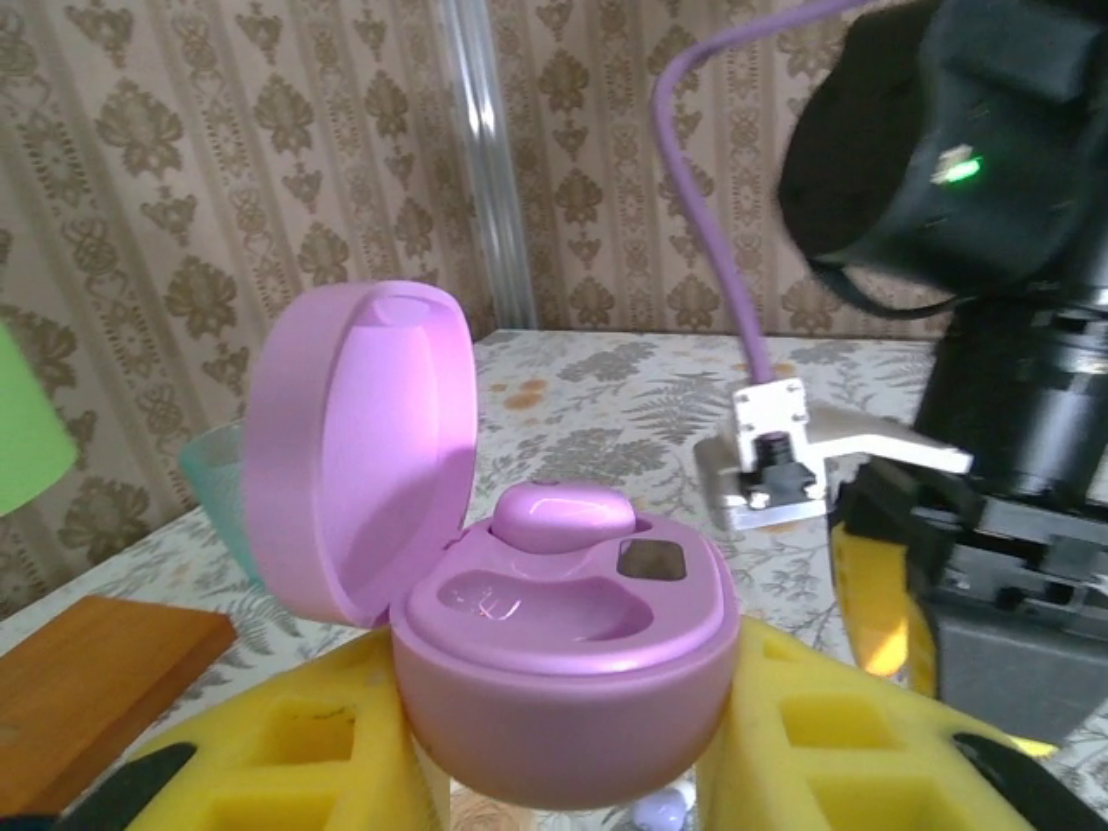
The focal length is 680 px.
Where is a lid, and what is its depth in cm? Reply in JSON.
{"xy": [393, 397], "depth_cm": 10.8}
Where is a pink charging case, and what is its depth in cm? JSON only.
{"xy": [566, 624], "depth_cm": 7.7}
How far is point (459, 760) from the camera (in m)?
0.07
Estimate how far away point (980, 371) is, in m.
0.21
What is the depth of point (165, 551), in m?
0.51
